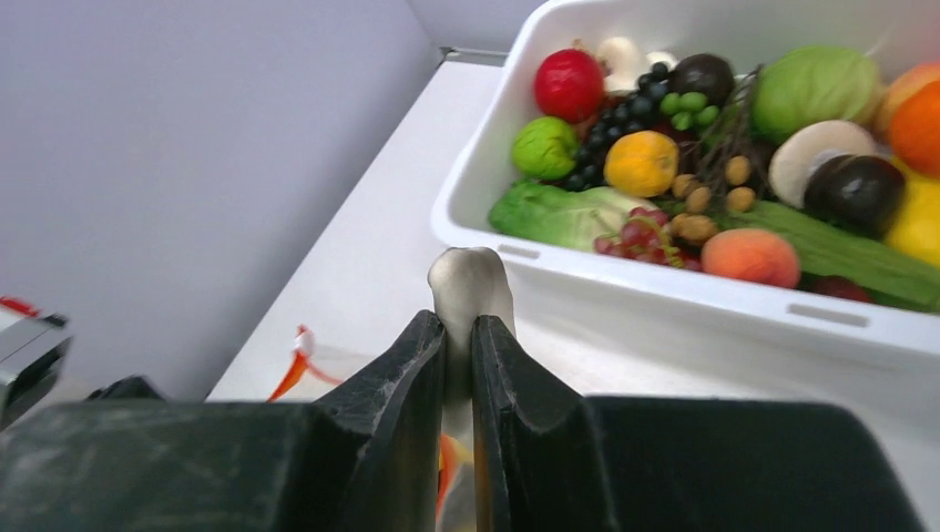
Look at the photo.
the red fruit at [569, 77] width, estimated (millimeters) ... 69
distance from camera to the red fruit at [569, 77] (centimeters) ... 47.4
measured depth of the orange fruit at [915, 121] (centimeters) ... 34.5
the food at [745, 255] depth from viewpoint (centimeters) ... 34.4
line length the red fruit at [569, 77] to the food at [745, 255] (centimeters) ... 24.4
